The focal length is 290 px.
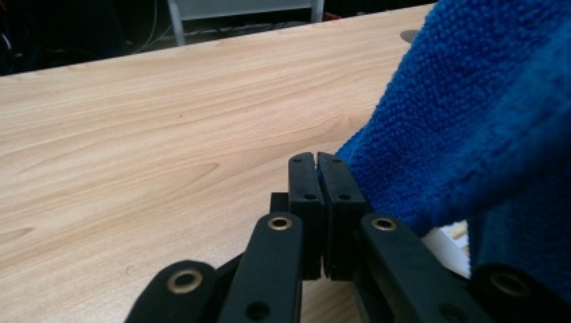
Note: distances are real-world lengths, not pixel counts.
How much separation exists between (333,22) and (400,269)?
1.178 ft

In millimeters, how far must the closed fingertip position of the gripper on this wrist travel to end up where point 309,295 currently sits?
61

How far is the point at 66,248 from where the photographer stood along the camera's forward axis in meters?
0.14

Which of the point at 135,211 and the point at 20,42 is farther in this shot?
the point at 20,42

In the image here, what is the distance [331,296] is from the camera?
13.1 cm

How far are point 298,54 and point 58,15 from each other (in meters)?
1.47

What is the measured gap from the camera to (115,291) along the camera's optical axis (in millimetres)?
128

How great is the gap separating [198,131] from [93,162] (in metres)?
0.07

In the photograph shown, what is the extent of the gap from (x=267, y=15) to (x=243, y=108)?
1.94 m

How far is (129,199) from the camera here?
163mm

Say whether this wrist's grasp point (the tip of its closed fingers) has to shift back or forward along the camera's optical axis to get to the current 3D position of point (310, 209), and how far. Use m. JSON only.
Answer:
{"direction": "back", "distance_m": 0.033}

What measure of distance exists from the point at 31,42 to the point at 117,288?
1.78m

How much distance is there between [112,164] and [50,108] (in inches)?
3.51

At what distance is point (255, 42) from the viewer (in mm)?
311

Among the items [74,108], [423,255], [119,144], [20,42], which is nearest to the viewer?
[423,255]

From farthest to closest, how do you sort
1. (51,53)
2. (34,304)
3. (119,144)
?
(51,53), (119,144), (34,304)

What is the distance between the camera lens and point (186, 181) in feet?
0.57

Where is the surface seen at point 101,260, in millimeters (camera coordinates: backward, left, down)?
(-138, 87, 47)

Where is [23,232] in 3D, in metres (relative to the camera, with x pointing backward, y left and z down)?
(-0.147, 0.132, 0.036)

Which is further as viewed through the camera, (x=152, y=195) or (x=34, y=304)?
(x=152, y=195)

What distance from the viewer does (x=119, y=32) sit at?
1.17 m

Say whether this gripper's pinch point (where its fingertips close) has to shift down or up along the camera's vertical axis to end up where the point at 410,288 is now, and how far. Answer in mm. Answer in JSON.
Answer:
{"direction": "down", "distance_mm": 21}

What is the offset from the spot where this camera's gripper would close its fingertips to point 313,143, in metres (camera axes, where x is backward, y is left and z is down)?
(-0.090, -0.009, -0.015)

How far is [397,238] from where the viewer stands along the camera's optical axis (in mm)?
66

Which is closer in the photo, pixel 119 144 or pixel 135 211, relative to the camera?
pixel 135 211

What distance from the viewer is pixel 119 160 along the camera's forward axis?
0.18 meters

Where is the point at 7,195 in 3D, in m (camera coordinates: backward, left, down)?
(-0.162, 0.155, 0.019)
